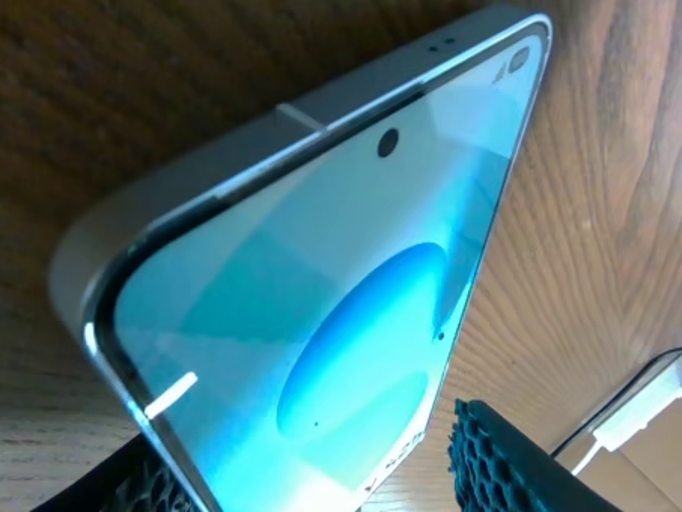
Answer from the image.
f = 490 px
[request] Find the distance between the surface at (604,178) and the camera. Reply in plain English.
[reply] Maybe 12.9 centimetres.
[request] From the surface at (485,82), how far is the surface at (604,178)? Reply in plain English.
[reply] The distance is about 8.2 centimetres.
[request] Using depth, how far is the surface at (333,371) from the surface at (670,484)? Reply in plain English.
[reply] Roughly 105.1 centimetres.
